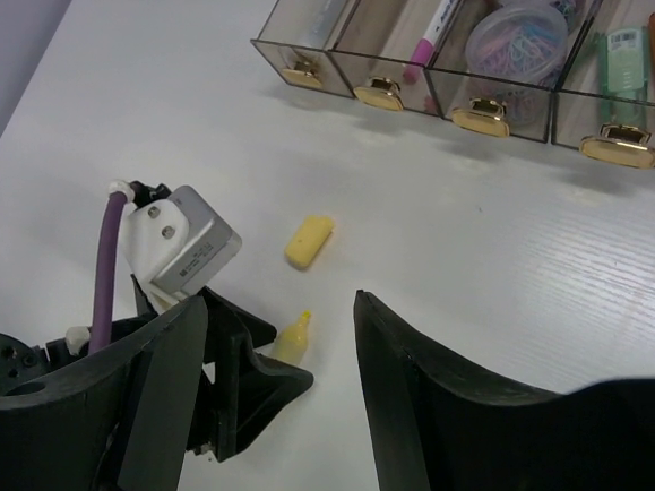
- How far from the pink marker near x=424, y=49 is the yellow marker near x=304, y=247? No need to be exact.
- ~19 cm
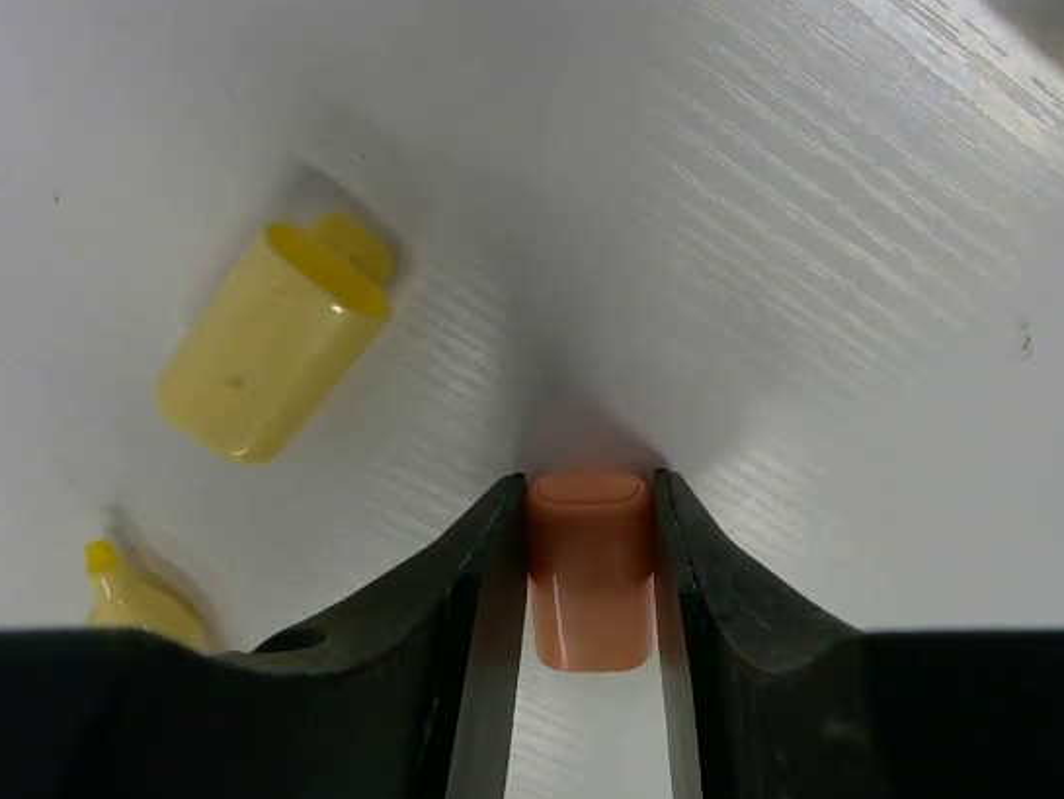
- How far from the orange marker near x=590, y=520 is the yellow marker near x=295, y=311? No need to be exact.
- ~6 cm
